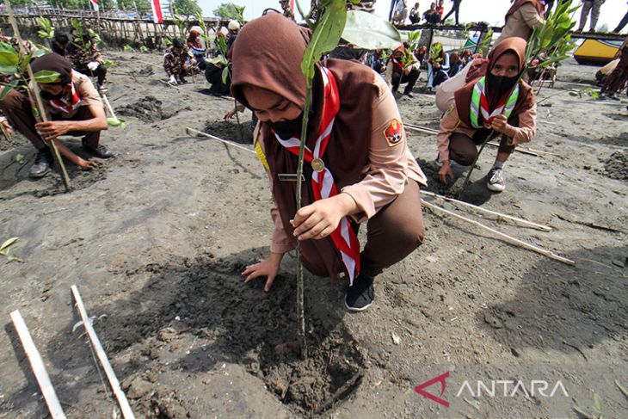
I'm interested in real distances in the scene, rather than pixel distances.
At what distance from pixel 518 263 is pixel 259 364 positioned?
5.35ft

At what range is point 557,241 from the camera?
6.88 ft

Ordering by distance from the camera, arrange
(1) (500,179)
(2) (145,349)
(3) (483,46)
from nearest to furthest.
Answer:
(2) (145,349), (1) (500,179), (3) (483,46)

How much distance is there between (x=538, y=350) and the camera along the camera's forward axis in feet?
4.44

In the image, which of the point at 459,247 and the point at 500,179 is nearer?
the point at 459,247

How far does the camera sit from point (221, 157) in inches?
124

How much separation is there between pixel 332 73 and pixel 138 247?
1.50 meters

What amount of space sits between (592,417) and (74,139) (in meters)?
4.55

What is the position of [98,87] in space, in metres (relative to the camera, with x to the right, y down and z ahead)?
(-4.17, -2.37, 5.92)

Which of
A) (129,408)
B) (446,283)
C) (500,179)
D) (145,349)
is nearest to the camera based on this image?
(129,408)

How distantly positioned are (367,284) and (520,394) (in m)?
0.72

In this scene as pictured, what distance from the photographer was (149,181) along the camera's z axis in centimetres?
262

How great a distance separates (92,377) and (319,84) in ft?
4.54

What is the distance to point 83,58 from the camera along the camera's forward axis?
5.74 meters

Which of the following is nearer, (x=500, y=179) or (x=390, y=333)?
(x=390, y=333)

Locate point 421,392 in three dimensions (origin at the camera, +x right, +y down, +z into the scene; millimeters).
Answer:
(419, 711, 1186)

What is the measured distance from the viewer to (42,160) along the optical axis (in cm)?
277

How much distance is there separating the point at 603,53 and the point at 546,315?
1524 centimetres

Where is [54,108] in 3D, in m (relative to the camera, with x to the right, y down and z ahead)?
(-2.26, -0.88, 2.67)

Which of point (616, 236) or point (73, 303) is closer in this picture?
point (73, 303)

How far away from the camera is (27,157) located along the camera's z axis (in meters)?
2.98

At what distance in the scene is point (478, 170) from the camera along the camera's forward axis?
302 centimetres

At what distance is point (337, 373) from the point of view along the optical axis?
1.24 meters
